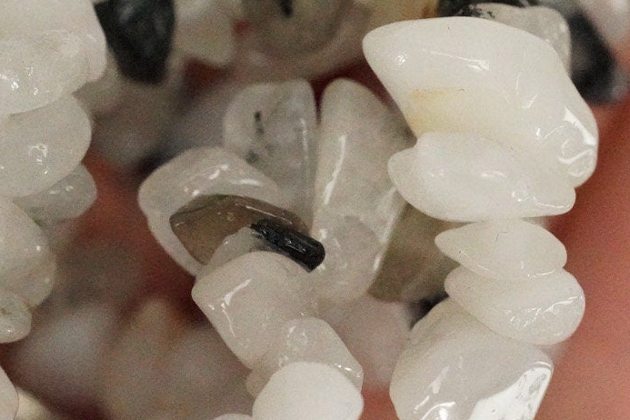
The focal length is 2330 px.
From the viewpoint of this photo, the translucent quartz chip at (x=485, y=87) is 5 inches away.
